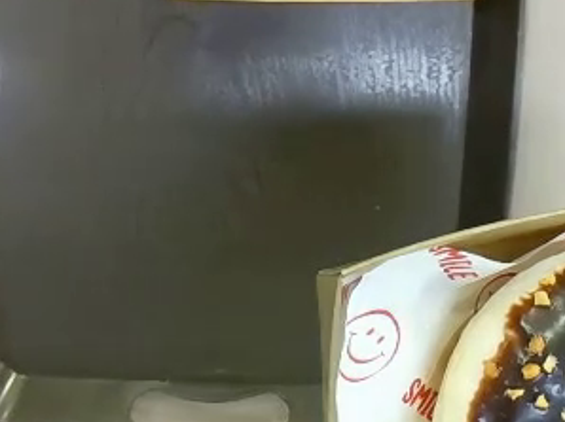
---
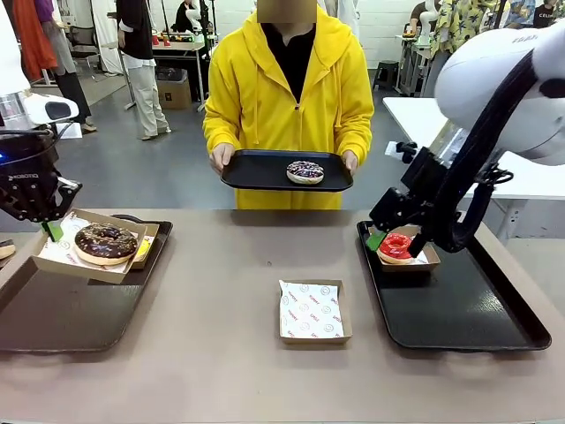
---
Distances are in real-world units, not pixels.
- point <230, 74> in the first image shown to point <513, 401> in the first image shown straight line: 22 cm
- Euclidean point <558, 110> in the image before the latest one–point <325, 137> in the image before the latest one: 12 cm
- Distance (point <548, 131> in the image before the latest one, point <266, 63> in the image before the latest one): 14 cm
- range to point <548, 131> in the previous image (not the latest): 32 cm
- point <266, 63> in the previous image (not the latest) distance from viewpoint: 32 cm
